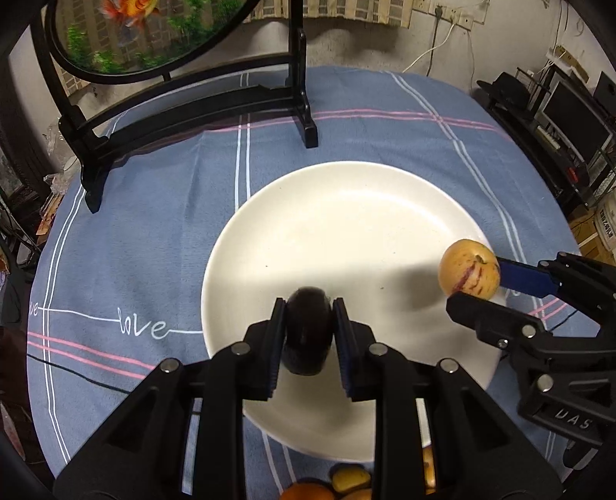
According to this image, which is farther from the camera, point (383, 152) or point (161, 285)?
point (383, 152)

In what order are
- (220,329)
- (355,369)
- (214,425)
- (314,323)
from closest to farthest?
(214,425) → (355,369) → (314,323) → (220,329)

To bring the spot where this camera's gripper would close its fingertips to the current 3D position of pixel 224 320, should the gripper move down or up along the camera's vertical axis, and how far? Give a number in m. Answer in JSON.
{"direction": "down", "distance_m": 0.021}

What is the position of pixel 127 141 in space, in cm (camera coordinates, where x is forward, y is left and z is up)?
(25.3, 27.0, 15.3)

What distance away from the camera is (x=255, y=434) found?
135 mm

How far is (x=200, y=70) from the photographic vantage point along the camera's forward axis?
8.46 inches

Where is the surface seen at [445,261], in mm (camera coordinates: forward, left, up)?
(111, -74, -9)

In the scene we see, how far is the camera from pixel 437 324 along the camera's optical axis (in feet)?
0.563

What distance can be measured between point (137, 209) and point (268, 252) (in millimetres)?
185

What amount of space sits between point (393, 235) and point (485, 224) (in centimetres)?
13.1

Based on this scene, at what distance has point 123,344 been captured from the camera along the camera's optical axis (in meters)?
0.158

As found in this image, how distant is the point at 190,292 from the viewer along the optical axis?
0.625ft

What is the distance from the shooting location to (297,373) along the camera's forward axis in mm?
110

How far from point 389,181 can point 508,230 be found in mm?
173

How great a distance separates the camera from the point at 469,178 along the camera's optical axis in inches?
9.80

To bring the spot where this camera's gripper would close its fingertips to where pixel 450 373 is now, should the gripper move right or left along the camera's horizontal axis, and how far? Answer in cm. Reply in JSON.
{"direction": "right", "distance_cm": 4.7}

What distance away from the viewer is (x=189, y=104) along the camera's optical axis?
0.251 metres

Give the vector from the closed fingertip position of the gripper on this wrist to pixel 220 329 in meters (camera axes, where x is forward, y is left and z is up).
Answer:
(0.021, 0.062, -0.026)

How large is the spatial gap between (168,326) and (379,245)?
20.3cm

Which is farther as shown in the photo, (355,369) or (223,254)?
(223,254)

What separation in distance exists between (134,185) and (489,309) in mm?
378

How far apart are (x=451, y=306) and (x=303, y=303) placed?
7.5 centimetres

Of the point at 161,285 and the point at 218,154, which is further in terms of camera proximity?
the point at 218,154

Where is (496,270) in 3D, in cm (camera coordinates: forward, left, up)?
(9.6, -10.0, -1.4)

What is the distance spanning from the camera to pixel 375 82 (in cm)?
35.7

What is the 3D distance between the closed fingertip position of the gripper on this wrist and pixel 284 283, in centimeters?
6.1

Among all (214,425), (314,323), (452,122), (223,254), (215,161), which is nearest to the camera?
(214,425)
